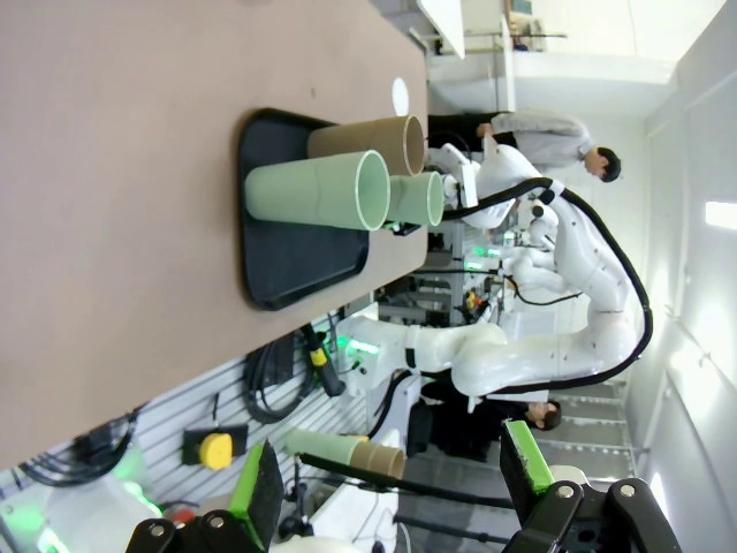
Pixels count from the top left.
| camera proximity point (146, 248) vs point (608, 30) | point (146, 248) |
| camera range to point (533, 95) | 3840 millimetres |
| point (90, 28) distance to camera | 261 millimetres |
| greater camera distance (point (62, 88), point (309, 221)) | point (309, 221) |
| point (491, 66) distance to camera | 3532 millimetres |
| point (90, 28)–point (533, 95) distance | 4442 millimetres |
